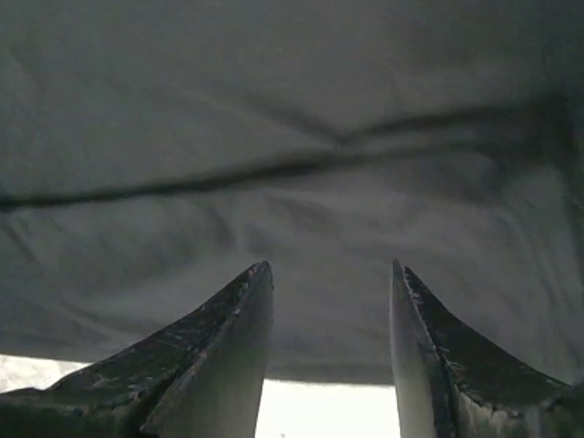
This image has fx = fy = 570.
<question>Depth of the spot at pixel 102,52 from the viewer in mm?</question>
<answer>221</answer>
<question>Depth of the spot at pixel 60,100 from the viewer in mm?</question>
<answer>244</answer>
<question>Depth of the spot at pixel 78,338 from the viewer in mm?</question>
<answer>357</answer>
<question>Depth of the spot at pixel 273,402 from the viewer in mm?</question>
<answer>331</answer>
<question>Depth of the spot at pixel 164,22 from the viewer in mm?</question>
<answer>204</answer>
